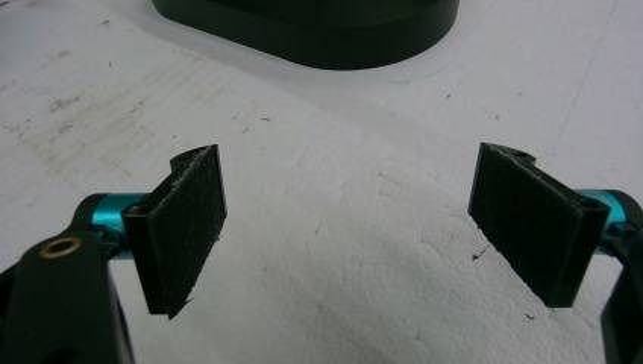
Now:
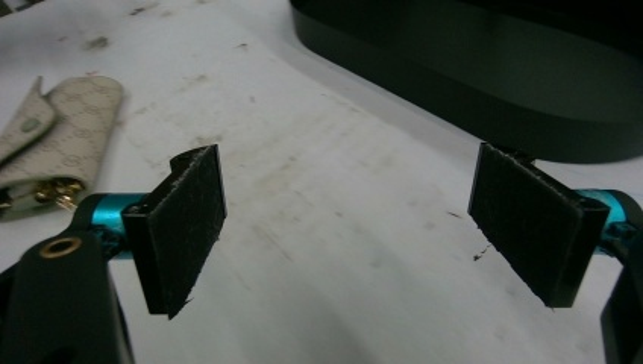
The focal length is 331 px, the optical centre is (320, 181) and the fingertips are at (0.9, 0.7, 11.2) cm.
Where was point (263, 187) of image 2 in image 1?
[112, 129]
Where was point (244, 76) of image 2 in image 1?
[104, 47]
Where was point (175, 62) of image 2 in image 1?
[38, 44]
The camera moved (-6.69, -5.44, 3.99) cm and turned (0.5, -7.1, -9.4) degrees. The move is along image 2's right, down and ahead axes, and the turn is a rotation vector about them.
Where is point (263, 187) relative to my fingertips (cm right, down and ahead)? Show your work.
Same point in image 1: (112, 129)
Lens distortion: small
Without the rotation = (112, 129) rotated by (-0.5, 7.1, 9.4) degrees = (175, 107)
Parallax in x = 175 − 263 = -88 px
Pixels from centre = 175 − 320 = -145 px
Depth = (focal length × move right − pixels from centre × move ahead) / parallax = (331 × (-6.69) − (-145) × 3.99) / (-88) = (-2214.39 − (-578.55)) / (-88) = -1635.84 / (-88) = 18.6 cm
Right of the camera = (x − centre x) × depth / focal length = (263 − 320) × 18.6 / 331 = -3.2 cm
Down from the camera = (y − centre y) × depth / focal length = (187 − 181) × 18.6 / 331 = 0.3 cm
From the fingertips = (right, down, depth) − fingertips = (-3.2, 0.3, 18.6) − (0.9, 0.7, 11.2) = (-4.1, -0.4, 7.4) cm
Would the fingertips close on that exact spot? no
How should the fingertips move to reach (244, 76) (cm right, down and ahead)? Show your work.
Same point in image 1: (104, 47)
Lens distortion: small
Without the rotation = (104, 47) rotated by (-0.5, 7.1, 9.4) degrees = (181, 31)
Parallax in x = 181 − 244 = -63 px
Pixels from centre = 181 − 320 = -139 px
Depth = (focal length × move right − pixels from centre × move ahead) / parallax = (331 × (-6.69) − (-139) × 3.99) / (-63) = (-2214.39 − (-554.61)) / (-63) = -1659.78 / (-63) = 26.3 cm
Right of the camera = (x − centre x) × depth / focal length = (244 − 320) × 26.3 / 331 = -6.0 cm
Down from the camera = (y − centre y) × depth / focal length = (76 − 181) × 26.3 / 331 = -8.3 cm
From the fingertips = (right, down, depth) − fingertips = (-6.0, -8.3, 26.3) − (0.9, 0.7, 11.2) = (-6.9, -9.0, 15.1) cm
Would the fingertips close on that exact spot? no
